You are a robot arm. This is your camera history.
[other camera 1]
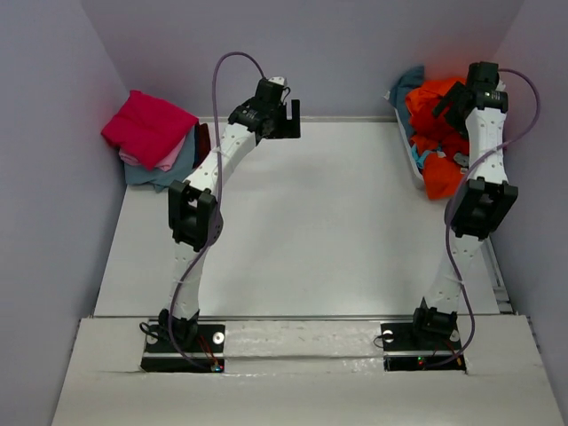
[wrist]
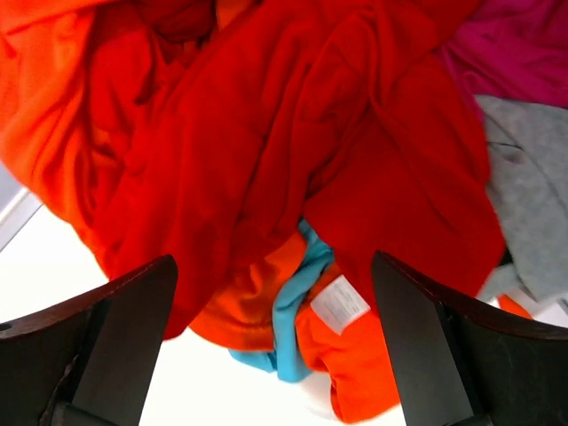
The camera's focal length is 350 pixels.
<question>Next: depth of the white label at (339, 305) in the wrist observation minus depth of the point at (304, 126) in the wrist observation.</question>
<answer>Roughly 3.6 cm farther from the camera.</answer>
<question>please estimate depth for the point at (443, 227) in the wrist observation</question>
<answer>Roughly 17.5 cm from the viewpoint.</answer>
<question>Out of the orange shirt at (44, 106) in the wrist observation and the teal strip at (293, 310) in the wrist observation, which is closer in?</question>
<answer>Closer: the orange shirt</answer>
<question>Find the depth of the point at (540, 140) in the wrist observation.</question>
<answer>About 17.2 cm.</answer>
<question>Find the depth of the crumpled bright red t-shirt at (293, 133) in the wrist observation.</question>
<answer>Looks like 17.8 cm.</answer>
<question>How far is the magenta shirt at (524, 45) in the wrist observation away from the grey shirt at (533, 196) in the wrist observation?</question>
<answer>The distance is about 7.4 cm.</answer>
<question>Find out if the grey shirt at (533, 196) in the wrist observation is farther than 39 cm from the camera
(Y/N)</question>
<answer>N</answer>
